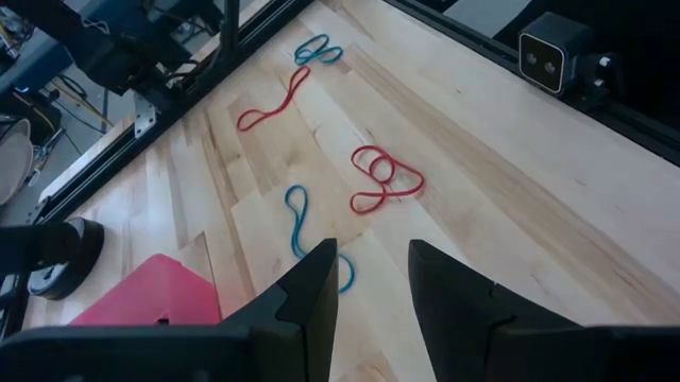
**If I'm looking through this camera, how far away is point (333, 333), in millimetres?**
91

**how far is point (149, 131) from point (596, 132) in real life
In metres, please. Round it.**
0.63

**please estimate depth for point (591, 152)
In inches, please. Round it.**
10

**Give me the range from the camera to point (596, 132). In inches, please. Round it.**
10

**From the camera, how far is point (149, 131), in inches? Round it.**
23

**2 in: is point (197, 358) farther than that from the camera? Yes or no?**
no

